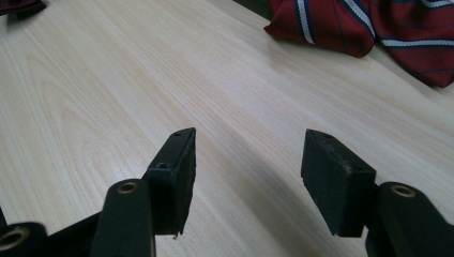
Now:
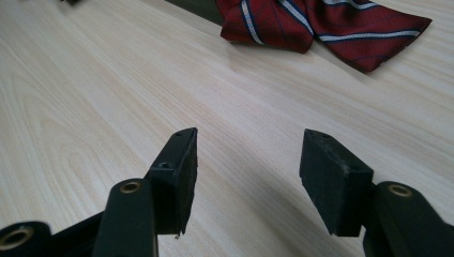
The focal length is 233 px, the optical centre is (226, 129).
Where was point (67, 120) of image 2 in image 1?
[90, 113]
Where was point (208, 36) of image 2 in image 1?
[247, 28]
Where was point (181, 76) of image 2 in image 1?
[216, 73]
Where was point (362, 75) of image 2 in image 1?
[430, 90]
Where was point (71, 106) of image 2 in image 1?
[93, 98]
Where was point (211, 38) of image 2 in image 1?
[251, 30]
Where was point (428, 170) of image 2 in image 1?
out of view
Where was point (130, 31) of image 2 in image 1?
[156, 15]
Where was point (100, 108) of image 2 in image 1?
[125, 103]
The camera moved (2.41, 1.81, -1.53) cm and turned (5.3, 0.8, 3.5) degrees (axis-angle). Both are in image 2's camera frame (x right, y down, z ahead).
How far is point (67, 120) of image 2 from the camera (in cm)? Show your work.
Same point in image 1: (90, 113)
Lens distortion: small
Without the rotation = (90, 113) rotated by (-5.3, -0.8, -3.5) degrees = (86, 143)
Parallax in y = 143 - 120 = 23 px
Pixels from centre = 143 - 129 = 14 px
Depth = (focal length * move down - pixels from centre * move ahead) / parallax = (233 * 1.81 - 14 * (-1.53)) / 23 = (421.73 - (-21.42)) / 23 = 443.15 / 23 = 19.3 cm
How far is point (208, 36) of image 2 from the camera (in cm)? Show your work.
Same point in image 1: (247, 28)
Lens distortion: small
Without the rotation = (247, 28) rotated by (-5.3, -0.8, -3.5) degrees = (238, 52)
Parallax in x = 238 - 208 = 30 px
Pixels from centre = 238 - 226 = 12 px
Depth = (focal length * move right - pixels from centre * move ahead) / parallax = (233 * 2.41 - 12 * (-1.53)) / 30 = (561.53 - (-18.36)) / 30 = 579.89 / 30 = 19.3 cm
